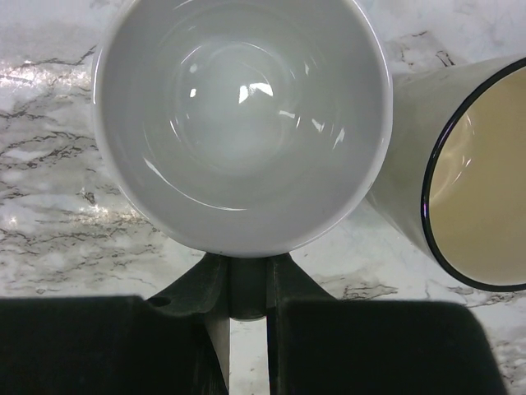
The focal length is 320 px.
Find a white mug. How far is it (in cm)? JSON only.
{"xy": [243, 113], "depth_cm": 17.4}
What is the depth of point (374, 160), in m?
0.101
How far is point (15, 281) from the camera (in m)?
0.191
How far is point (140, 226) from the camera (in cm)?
19.0
